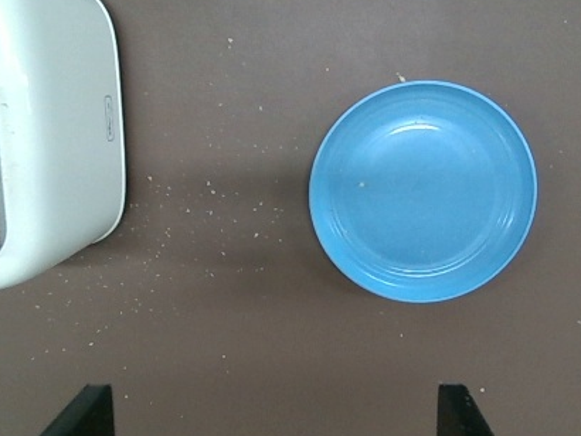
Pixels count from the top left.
- lateral correction for the blue plate near [425, 179]: right by 11.2 centimetres
- the blue plate near [425, 179] forward offset from the jaw tips along the tool axis: 33.8 centimetres
